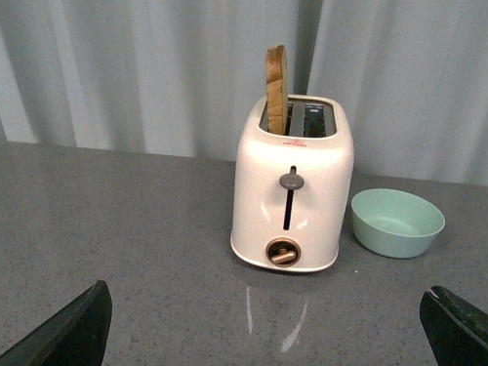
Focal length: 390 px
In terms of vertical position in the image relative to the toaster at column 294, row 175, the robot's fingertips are further down.
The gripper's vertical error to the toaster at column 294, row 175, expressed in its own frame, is 3 inches down.
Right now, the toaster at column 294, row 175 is 11 inches from the gripper tips.
